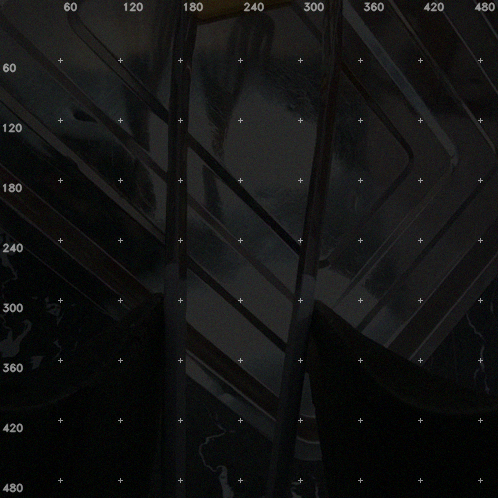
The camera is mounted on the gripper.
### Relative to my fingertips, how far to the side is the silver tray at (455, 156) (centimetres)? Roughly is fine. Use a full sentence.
For the fingers to line up with the silver tray at (455, 156), the hand should shift 13 centimetres right.

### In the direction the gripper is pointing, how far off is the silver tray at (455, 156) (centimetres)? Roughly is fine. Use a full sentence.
Only counting the approach direction, the silver tray at (455, 156) is forward of the fingertip plane by 13 centimetres.

